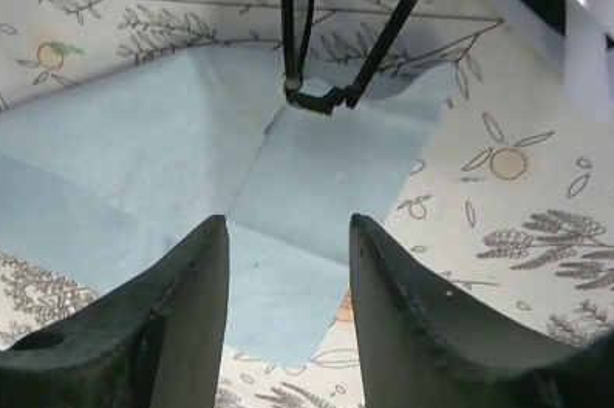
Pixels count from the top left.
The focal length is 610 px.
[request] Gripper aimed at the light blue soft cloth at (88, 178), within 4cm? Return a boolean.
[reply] false
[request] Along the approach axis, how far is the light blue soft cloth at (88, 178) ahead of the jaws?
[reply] 3.8cm
